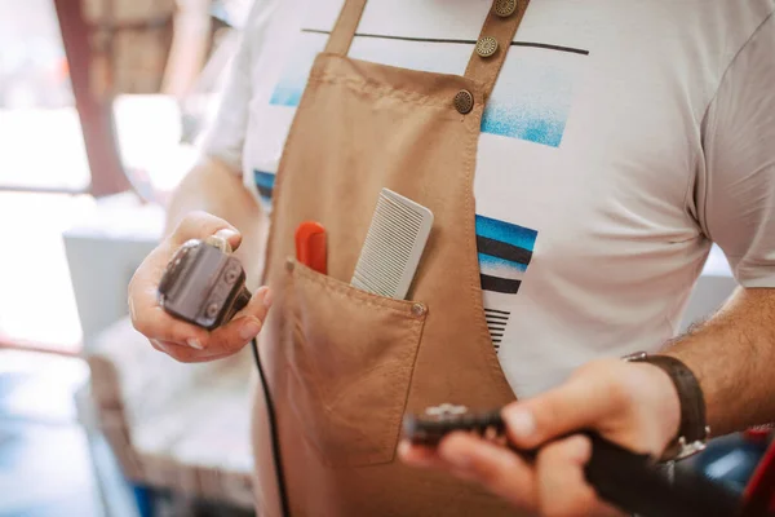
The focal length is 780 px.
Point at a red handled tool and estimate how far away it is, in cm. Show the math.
Pixel: (311, 246)
Opposite edges: (306, 221), (318, 272)
Apparent size = √((318 - 306)² + (272 - 221)²) = 52 px
Physical size ≈ 4.1 cm
Depth = focal length × physical size / apparent size = 780 × 4.1 / 52 = 61.5 cm
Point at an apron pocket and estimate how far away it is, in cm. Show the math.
Pixel: (349, 366)
Opposite edges: (331, 278), (364, 464)
Apparent size = √((364 - 331)² + (464 - 278)²) = 189 px
Physical size ≈ 14.7 cm
Depth = focal length × physical size / apparent size = 780 × 14.7 / 189 = 60.7 cm
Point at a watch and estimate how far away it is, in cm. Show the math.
Pixel: (687, 402)
Opposite edges: (665, 356), (696, 453)
Apparent size = √((696 - 665)² + (453 - 356)²) = 102 px
Physical size ≈ 6.2 cm
Depth = focal length × physical size / apparent size = 780 × 6.2 / 102 = 47.4 cm
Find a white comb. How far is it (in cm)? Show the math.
Pixel: (393, 246)
Opposite edges: (377, 294), (407, 199)
Apparent size = √((407 - 377)² + (294 - 199)²) = 100 px
Physical size ≈ 7.3 cm
Depth = focal length × physical size / apparent size = 780 × 7.3 / 100 = 56.9 cm
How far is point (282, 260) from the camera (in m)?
0.653
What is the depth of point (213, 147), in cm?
75.7
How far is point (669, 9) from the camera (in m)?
0.511
